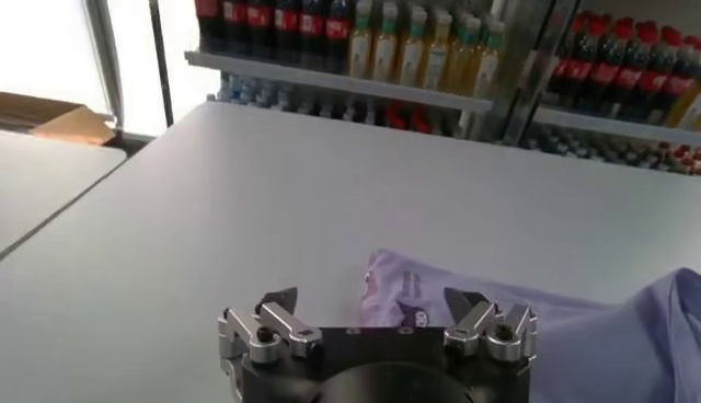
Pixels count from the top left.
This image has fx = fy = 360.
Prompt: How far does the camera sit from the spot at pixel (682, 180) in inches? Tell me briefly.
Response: Maybe 22.7 in.

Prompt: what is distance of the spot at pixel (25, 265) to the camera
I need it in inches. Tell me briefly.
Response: That's 10.2 in.

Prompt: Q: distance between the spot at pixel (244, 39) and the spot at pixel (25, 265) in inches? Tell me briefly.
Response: Roughly 36.0 in.

